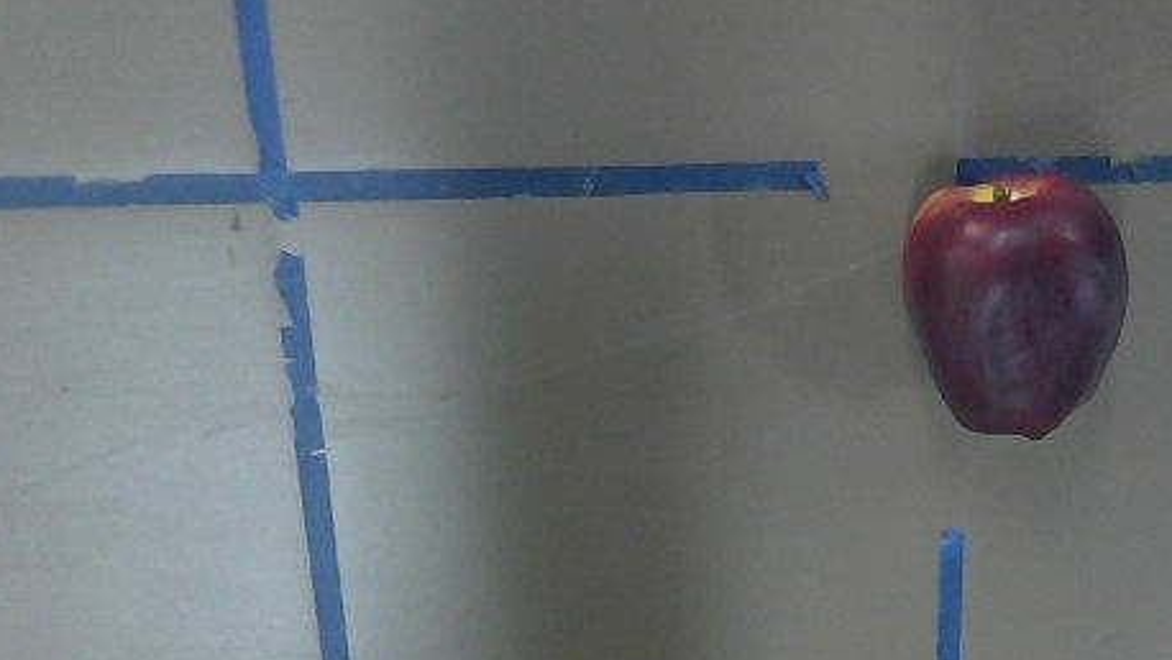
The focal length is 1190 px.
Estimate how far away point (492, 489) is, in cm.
43.6
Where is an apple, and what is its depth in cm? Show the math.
Location: (1017, 262)
Edges: (1015, 177), (1015, 433)
Size in the image = 433 - 177 = 256 px
Real size ≈ 8.6 cm
Depth = focal length * real size / size in the image = 1190 * 8.6 / 256 = 40.0 cm
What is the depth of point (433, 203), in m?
0.406
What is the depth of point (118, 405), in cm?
40.8
